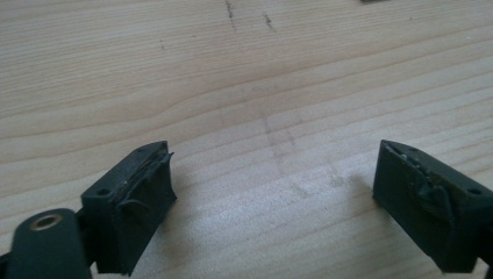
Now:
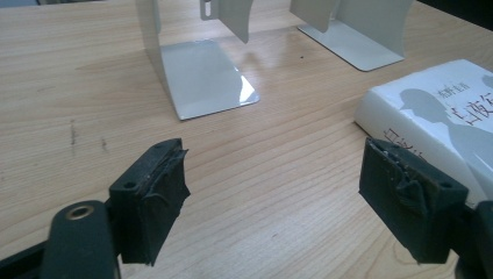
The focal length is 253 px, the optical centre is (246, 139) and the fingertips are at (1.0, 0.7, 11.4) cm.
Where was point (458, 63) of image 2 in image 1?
out of view
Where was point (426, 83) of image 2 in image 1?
out of view
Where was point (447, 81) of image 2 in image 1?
out of view
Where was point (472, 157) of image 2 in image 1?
out of view
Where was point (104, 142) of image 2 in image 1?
[267, 19]
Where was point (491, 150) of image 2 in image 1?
out of view
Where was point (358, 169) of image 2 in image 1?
out of view
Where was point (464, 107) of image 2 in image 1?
out of view
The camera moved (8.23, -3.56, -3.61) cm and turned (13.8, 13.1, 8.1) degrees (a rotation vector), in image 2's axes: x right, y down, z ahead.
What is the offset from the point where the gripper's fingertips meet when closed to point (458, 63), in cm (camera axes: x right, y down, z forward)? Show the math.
Match in image 1: out of view, so can't triangulate
Estimated depth ≈ 25.6 cm
Right of the camera ≈ 21.7 cm
Down from the camera ≈ -7.8 cm
From the fingertips = (right, down, depth) - fingertips = (21.7, -7.8, 25.6) - (1.0, 0.7, 11.4) = (20.7, -8.5, 14.2) cm
Between the fingers? no
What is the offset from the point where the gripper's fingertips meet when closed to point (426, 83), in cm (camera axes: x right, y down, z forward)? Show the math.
Match in image 1: out of view, so can't triangulate
Estimated depth ≈ 22.5 cm
Right of the camera ≈ 16.1 cm
Down from the camera ≈ -5.1 cm
From the fingertips = (right, down, depth) - fingertips = (16.1, -5.1, 22.5) - (1.0, 0.7, 11.4) = (15.1, -5.8, 11.1) cm
Between the fingers? no
